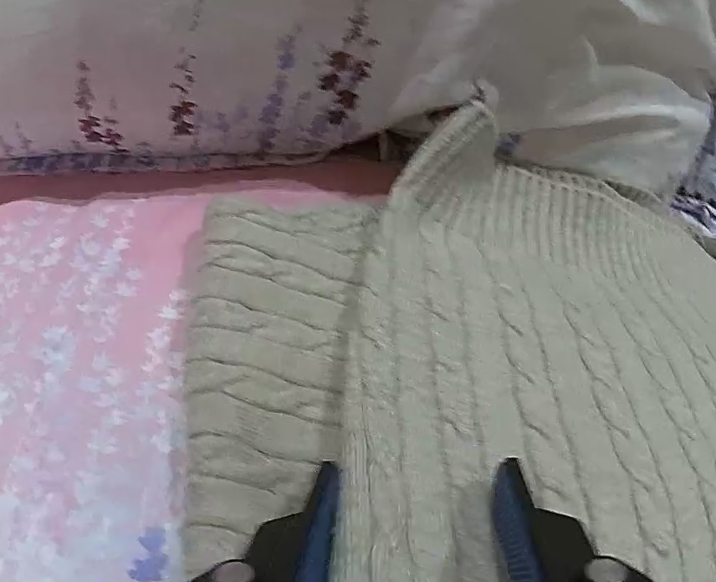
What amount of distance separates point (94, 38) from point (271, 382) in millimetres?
139

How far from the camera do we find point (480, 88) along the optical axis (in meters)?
0.196

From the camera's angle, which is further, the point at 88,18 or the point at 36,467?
the point at 88,18

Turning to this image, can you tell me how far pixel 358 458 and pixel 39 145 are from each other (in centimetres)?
18.7

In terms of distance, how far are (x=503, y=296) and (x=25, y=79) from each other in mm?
203

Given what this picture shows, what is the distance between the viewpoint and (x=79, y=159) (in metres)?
0.206

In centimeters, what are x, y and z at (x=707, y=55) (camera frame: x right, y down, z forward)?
(18.2, -13.5, 21.2)

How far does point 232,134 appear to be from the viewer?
0.210 m

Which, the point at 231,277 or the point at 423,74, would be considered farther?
the point at 423,74

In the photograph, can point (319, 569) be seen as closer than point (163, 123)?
Yes

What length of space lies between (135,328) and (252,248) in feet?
0.156

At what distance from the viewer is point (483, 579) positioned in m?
0.102

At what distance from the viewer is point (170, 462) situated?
13.1 cm

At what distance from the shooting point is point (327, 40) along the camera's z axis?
179 millimetres

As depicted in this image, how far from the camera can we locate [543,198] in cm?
22.9

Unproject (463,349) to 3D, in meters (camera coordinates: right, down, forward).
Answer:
(0.033, 0.018, 0.157)

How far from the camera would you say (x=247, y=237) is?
174mm

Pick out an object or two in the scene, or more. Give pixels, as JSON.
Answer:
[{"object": "beige cable-knit sweater", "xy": [508, 339]}]
